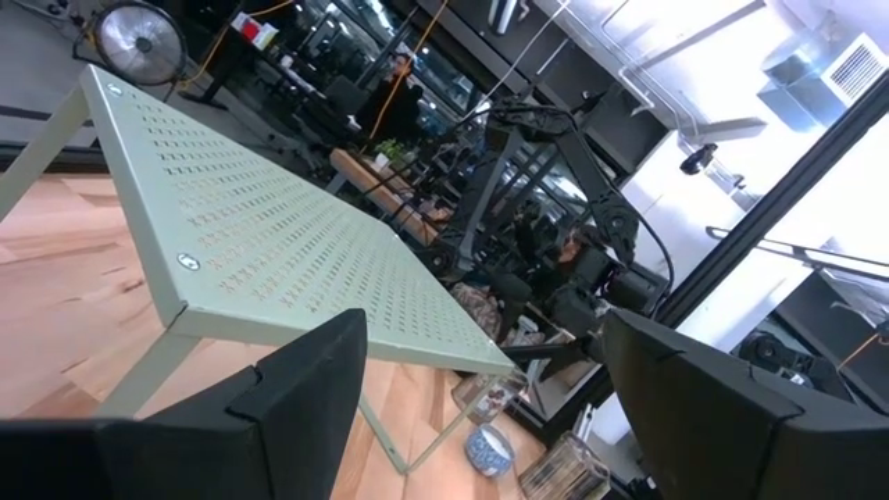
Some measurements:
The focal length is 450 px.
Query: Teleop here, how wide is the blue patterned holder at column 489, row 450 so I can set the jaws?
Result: Roughly 6.7 cm
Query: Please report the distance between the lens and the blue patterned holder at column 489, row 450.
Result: Roughly 58.1 cm
